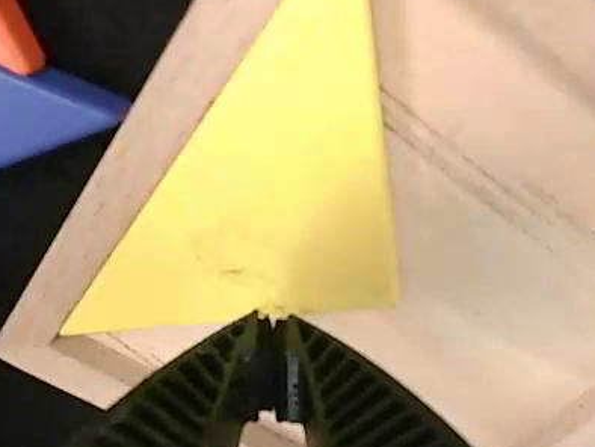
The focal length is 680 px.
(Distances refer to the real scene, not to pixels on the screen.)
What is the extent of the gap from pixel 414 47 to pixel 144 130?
0.160ft

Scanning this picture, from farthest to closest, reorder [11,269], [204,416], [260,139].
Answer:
[11,269] → [260,139] → [204,416]

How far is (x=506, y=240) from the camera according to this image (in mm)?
134

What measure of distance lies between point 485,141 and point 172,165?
0.06 m

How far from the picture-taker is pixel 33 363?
0.15 m

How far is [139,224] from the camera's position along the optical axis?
13.3 cm

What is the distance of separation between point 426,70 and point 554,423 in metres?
0.09

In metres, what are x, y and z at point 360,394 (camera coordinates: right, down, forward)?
(0.010, 0.026, 0.105)

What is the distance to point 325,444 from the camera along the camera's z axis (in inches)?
3.74

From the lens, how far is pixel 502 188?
0.13 meters

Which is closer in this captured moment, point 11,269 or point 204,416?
point 204,416

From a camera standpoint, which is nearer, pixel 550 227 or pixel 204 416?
pixel 204 416

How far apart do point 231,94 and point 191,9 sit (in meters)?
0.01

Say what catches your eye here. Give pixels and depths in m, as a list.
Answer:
- yellow triangle (278,191): 0.127 m

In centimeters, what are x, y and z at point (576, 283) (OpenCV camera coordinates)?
(5.7, 1.2, 13.8)

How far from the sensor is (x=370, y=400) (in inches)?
4.08

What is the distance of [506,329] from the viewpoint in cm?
14.5

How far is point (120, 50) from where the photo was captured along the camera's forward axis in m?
0.12
